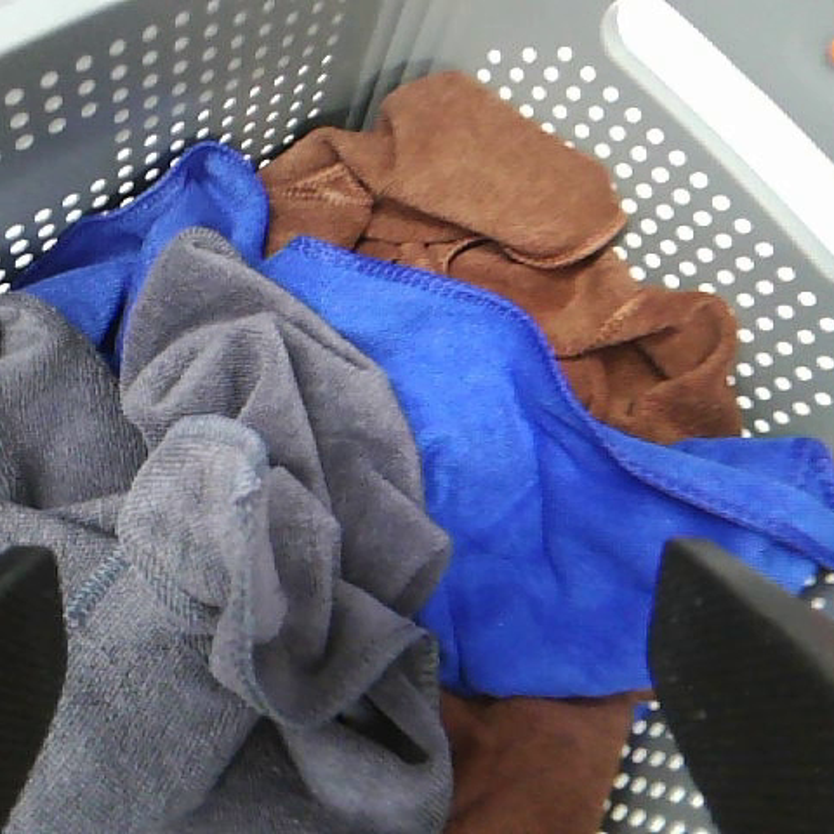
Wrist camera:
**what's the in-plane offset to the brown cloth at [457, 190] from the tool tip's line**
right: 40mm and up: 27mm

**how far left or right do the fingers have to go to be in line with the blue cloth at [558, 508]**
right: 73mm

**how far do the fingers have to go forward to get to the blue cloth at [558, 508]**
162mm

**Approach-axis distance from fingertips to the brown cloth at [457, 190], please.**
210mm

